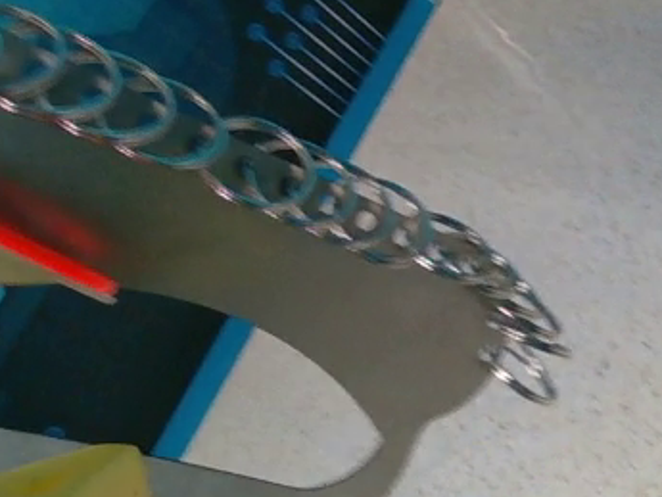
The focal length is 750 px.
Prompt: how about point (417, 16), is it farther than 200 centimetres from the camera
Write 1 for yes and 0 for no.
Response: 0

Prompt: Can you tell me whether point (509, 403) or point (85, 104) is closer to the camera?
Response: point (85, 104)

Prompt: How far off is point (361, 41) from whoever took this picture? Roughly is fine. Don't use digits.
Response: eighty-six centimetres

